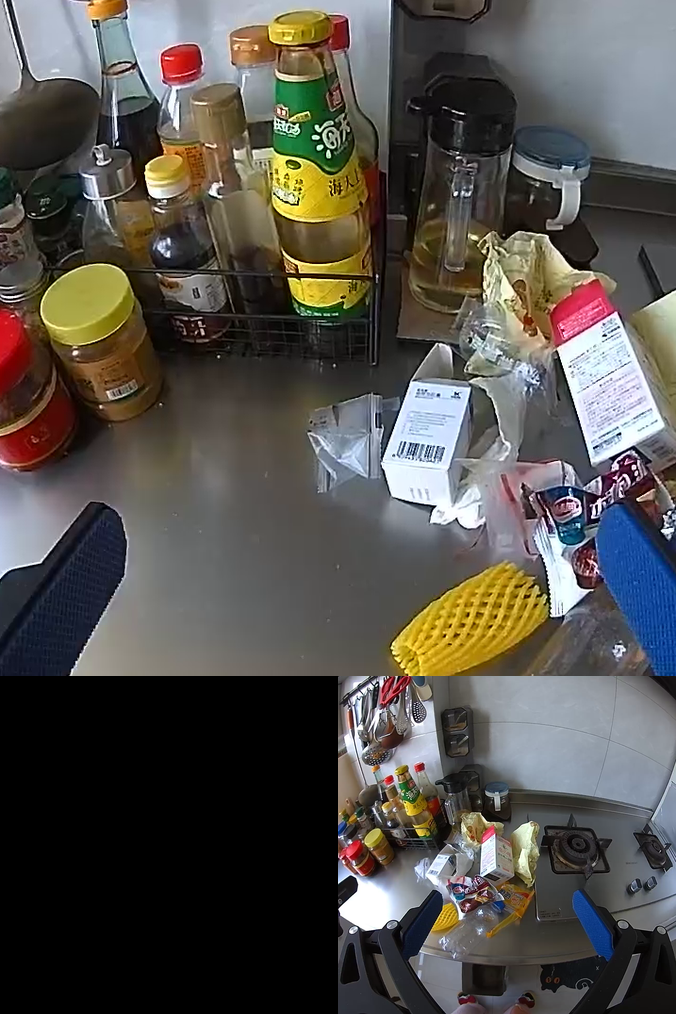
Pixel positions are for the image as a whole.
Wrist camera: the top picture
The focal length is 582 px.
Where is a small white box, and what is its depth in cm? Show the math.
Position in the image: (427, 433)
Endpoints: (412, 504), (443, 378)
Apparent size = sqrt((443 - 412)^2 + (504 - 378)^2) = 130 px
Physical size ≈ 8.8 cm
Distance from the camera = focal length * physical size / apparent size = 582 * 8.8 / 130 = 39.4 cm
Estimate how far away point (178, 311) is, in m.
0.439
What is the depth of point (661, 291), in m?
0.528
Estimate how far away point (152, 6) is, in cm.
40.9
